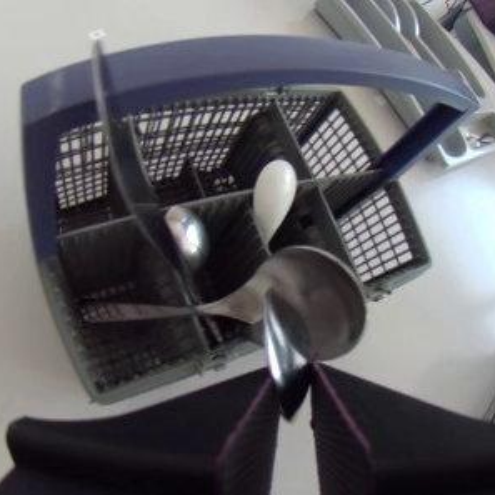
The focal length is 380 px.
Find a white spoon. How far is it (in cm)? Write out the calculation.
Location: (274, 187)
Edge pixels: (257, 226), (288, 163)
Size in pixels = √((288 - 257)² + (226 - 163)²) = 70 px
True size ≈ 3.7 cm
Depth = focal length · true size / size in pixels = 380 · 3.7 / 70 = 20.1 cm
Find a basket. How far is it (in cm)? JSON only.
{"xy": [135, 359], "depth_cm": 24.1}
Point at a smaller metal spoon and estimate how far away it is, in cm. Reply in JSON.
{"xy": [185, 235], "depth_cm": 17.8}
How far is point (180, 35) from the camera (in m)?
0.37
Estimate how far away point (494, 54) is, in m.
0.89
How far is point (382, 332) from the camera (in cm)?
35.7
